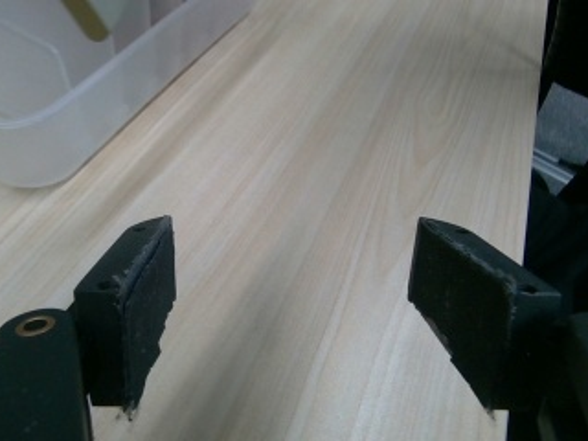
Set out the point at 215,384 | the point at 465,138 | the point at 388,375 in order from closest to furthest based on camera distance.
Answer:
the point at 215,384 → the point at 388,375 → the point at 465,138

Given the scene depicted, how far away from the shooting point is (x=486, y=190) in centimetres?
24.7

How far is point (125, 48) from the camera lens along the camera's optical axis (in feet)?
0.521

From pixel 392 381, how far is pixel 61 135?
0.542 feet

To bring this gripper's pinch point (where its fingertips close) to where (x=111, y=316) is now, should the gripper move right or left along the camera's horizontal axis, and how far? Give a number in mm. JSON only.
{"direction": "left", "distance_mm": 30}

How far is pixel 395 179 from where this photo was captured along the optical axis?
232 mm

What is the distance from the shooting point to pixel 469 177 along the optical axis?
0.249m

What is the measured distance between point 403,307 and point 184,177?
122 millimetres

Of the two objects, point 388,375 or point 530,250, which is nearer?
point 388,375

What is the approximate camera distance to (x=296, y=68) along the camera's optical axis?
0.264 metres

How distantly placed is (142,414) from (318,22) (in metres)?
0.281

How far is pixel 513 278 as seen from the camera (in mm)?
74

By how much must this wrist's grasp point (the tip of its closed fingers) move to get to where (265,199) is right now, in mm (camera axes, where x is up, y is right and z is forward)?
(18, -14, 88)

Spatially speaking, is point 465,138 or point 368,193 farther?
point 465,138

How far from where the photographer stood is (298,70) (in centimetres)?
26.3

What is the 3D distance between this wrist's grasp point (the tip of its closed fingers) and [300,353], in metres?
0.070

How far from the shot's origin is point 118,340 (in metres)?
0.064

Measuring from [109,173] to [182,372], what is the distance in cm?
10.0

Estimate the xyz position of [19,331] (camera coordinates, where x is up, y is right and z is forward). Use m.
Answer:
(-0.017, -0.043, 0.059)

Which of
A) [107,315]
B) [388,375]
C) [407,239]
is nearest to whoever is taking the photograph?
[107,315]

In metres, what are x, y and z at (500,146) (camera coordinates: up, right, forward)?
(0.049, 0.134, 0.273)

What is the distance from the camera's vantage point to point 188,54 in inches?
8.66

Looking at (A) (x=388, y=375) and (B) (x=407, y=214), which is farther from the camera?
(B) (x=407, y=214)

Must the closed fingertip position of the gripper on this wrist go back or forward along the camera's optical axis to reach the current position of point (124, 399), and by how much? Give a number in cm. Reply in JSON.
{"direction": "back", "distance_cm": 4.8}

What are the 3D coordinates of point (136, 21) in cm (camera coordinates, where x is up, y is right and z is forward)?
(8.9, -7.0, 17.1)

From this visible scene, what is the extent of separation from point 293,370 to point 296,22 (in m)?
0.244

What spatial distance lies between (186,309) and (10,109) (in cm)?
12.7
